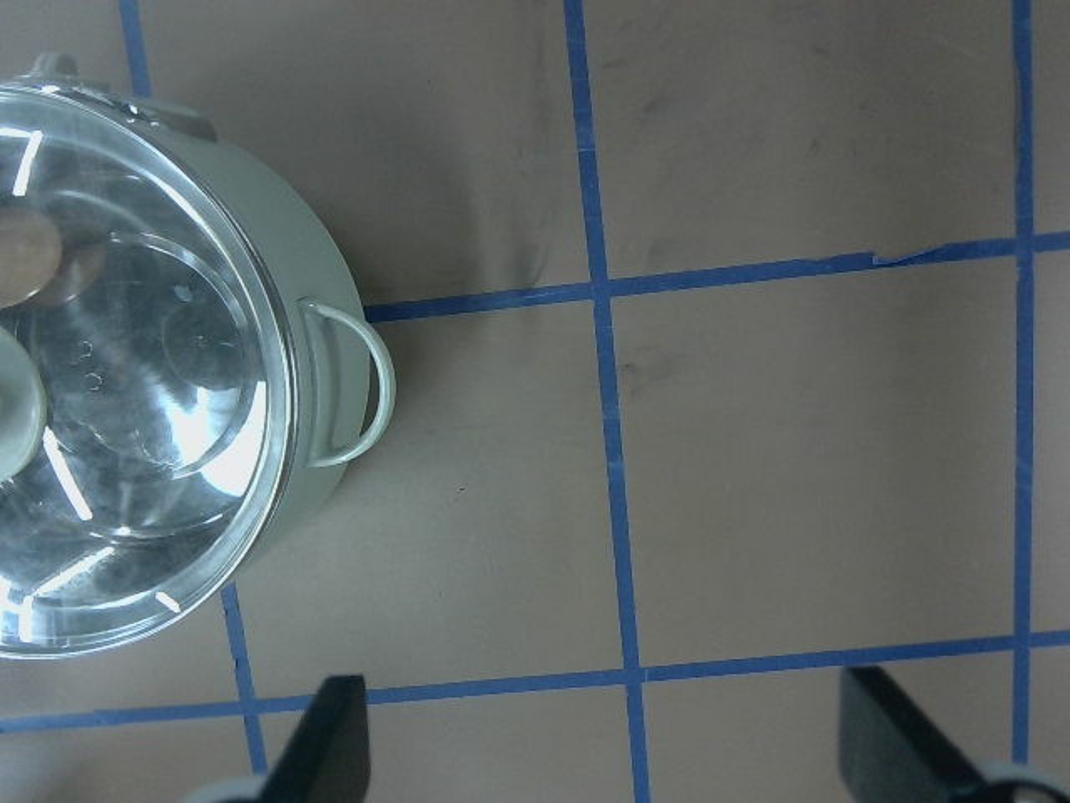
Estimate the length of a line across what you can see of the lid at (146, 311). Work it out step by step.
Physical size ≈ 21.1 cm
Endpoints: (146, 139), (146, 633)
Size in the image = 633 - 139 = 494 px
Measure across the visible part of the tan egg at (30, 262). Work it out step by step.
Physical size ≈ 4.3 cm
Endpoints: (30, 209), (30, 296)
Size in the image = 296 - 209 = 87 px
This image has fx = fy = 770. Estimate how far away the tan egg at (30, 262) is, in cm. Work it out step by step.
Depth = focal length * physical size / size in the image = 770 * 4.3 / 87 = 38.1 cm
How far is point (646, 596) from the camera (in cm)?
46.8
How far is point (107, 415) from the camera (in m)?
0.414
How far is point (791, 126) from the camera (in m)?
0.418
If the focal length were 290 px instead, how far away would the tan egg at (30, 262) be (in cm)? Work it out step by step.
Depth = focal length * physical size / size in the image = 290 * 4.3 / 87 = 14.3 cm
